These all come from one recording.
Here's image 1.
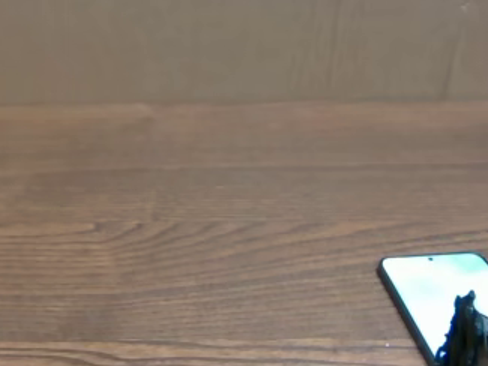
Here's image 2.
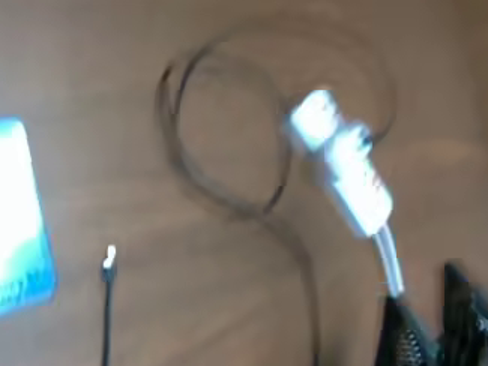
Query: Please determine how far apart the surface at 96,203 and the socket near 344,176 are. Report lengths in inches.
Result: 13.3
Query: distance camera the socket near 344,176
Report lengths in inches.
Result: 26.1
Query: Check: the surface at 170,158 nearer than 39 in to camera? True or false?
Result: True
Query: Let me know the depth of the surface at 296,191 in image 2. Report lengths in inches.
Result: 25.1
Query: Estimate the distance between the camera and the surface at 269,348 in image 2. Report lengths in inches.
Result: 22.6
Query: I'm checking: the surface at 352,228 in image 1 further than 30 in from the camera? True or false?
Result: False
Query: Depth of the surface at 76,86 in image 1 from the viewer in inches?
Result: 23.2
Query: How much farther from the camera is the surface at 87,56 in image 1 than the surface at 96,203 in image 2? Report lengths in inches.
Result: 4.2
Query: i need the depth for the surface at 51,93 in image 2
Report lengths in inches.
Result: 17.8
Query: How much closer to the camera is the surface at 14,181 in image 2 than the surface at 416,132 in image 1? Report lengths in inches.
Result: 5.7
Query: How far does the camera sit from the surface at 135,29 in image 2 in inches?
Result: 20.6
